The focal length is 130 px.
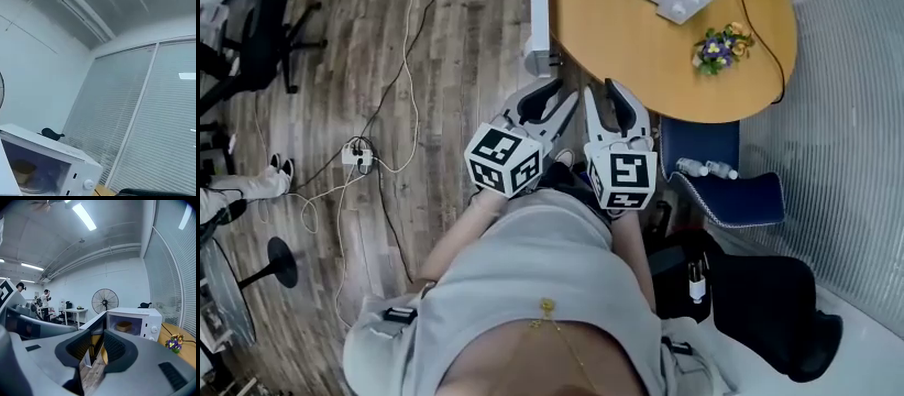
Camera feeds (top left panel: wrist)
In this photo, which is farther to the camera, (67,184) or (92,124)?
(92,124)

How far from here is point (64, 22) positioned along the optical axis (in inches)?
87.89

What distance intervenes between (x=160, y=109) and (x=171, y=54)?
2.143 ft

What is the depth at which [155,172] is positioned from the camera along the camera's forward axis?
0.796 meters

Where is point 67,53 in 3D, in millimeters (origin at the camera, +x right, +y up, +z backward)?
(-507, 766, -2233)

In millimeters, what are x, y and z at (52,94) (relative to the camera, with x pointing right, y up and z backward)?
(-682, 76, -1950)

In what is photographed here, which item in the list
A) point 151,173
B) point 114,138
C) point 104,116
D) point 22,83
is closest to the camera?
point 151,173

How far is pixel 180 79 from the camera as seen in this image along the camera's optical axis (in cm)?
108.7

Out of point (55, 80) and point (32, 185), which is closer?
point (32, 185)

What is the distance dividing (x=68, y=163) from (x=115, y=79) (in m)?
1.356

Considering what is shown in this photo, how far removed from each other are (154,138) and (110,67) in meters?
1.224

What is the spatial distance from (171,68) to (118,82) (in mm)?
623

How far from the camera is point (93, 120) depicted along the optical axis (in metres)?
1.549

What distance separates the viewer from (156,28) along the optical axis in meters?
1.687

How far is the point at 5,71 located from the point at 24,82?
29.1 cm

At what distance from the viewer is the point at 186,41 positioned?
125.4 centimetres

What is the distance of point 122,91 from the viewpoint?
147.4 centimetres

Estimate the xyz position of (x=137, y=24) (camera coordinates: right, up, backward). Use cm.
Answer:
(61.8, 121.4, -206.1)

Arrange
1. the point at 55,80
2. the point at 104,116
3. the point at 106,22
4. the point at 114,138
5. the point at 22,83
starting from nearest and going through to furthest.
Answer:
the point at 114,138 < the point at 104,116 < the point at 22,83 < the point at 55,80 < the point at 106,22

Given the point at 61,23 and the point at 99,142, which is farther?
the point at 61,23

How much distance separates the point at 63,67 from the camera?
7.019 feet

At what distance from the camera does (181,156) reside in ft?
2.469

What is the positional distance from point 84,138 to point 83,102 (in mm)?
583
